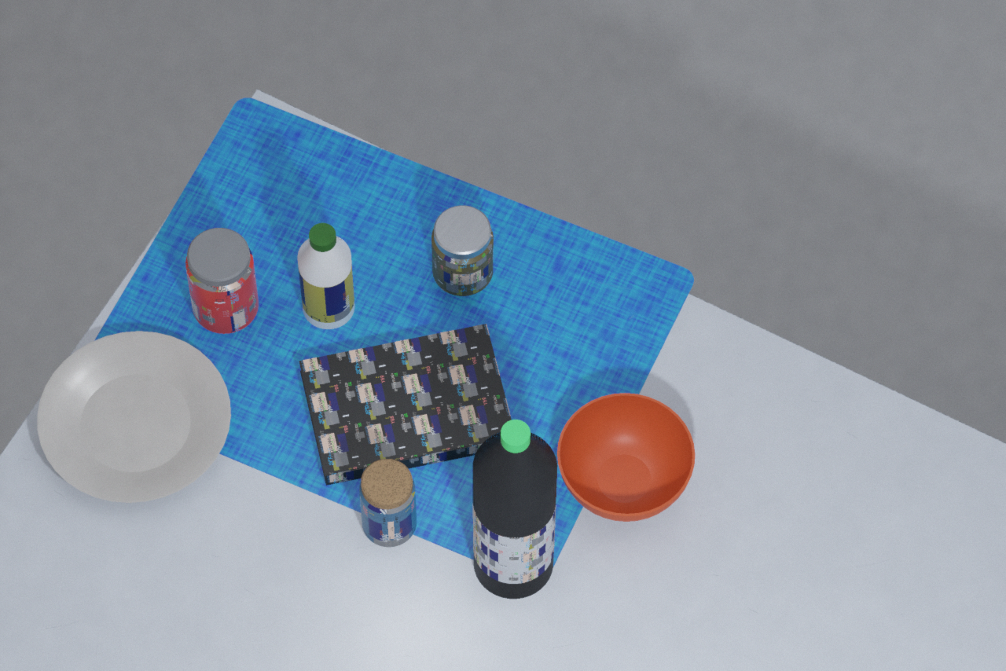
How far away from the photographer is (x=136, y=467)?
3.62 meters

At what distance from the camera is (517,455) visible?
330.8 cm

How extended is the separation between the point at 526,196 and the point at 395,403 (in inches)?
37.19

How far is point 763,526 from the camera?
3593 millimetres

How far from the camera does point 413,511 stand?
3.54 meters

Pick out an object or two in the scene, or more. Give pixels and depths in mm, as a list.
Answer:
- bowl (625, 456): 3629 mm

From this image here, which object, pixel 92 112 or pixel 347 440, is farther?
pixel 92 112

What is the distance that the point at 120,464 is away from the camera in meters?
3.62

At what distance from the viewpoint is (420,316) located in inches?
146.43

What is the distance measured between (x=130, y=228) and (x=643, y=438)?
1.13 metres

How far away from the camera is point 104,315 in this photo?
3719mm

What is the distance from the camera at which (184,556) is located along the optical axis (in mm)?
3572

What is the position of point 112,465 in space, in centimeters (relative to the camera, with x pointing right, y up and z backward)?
(-43.4, -14.5, -362.1)

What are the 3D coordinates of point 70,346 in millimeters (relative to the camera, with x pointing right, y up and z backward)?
(-587, -14, -4412)

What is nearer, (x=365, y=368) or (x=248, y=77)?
(x=365, y=368)

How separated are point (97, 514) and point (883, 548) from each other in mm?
869

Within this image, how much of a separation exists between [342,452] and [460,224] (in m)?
0.29

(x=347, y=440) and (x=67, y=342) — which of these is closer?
(x=347, y=440)
